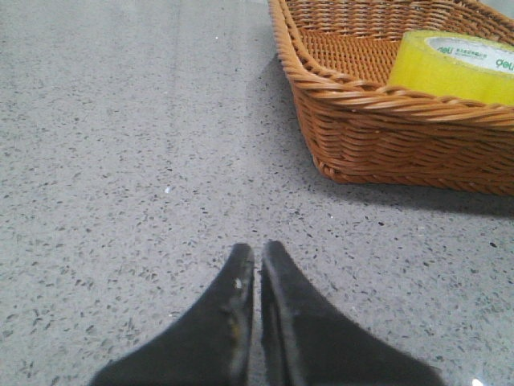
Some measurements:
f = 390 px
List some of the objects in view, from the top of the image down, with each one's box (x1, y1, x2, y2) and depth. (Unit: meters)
brown wicker basket: [270, 0, 514, 195], 0.391 m
yellow tape roll: [388, 31, 514, 105], 0.247 m

